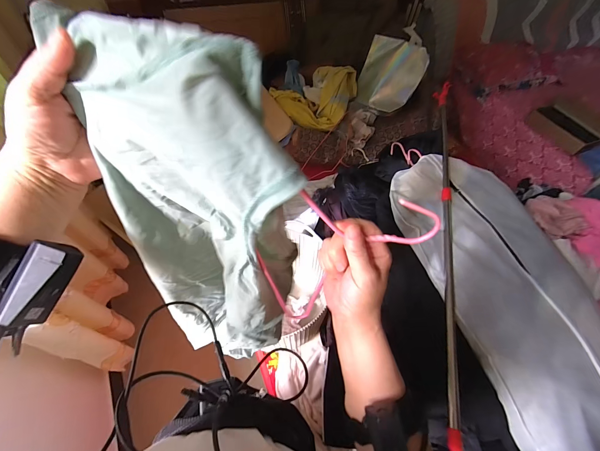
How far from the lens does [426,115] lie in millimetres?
1415

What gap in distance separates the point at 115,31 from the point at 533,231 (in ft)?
3.637

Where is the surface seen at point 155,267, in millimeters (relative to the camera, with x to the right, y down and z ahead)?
(-188, 54, 359)

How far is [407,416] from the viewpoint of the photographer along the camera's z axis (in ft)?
2.314

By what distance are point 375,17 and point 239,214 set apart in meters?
1.701

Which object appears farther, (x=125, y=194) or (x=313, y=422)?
(x=313, y=422)

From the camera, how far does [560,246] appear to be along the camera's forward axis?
0.915 meters

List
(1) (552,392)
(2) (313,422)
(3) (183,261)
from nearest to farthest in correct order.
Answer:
(3) (183,261)
(1) (552,392)
(2) (313,422)

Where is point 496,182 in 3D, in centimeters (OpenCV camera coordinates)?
(67.0, -14.6, 94.3)

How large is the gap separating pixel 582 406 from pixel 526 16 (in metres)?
2.433

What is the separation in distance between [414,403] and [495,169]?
5.747ft

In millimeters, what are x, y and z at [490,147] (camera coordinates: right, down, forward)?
(1296, -531, 1883)

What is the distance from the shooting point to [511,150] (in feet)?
5.887

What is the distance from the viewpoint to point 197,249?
1.271 feet

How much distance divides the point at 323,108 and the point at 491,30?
1.464m

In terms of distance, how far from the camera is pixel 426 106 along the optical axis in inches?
55.45

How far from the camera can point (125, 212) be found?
0.946 ft

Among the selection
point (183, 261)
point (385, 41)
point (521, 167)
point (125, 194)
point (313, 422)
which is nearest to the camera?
point (125, 194)

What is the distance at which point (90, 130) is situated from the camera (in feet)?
0.748

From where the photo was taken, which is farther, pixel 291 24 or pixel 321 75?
pixel 291 24

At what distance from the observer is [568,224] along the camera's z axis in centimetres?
91.8

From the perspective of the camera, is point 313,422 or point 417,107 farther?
point 417,107

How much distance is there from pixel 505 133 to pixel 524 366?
1.684 m
